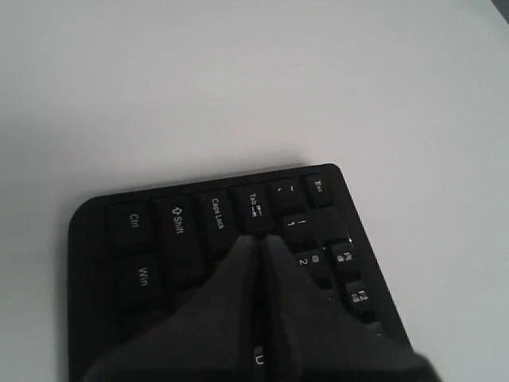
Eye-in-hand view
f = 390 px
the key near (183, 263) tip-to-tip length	4cm
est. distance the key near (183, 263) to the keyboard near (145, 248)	2cm
